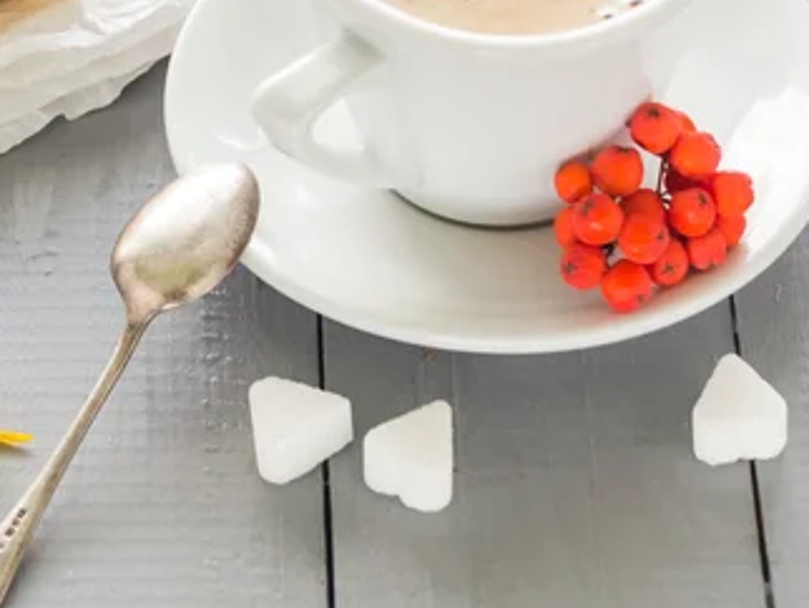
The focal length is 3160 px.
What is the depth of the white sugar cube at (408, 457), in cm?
65.8
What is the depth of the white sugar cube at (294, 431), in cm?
66.3
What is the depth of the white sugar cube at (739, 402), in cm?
66.1
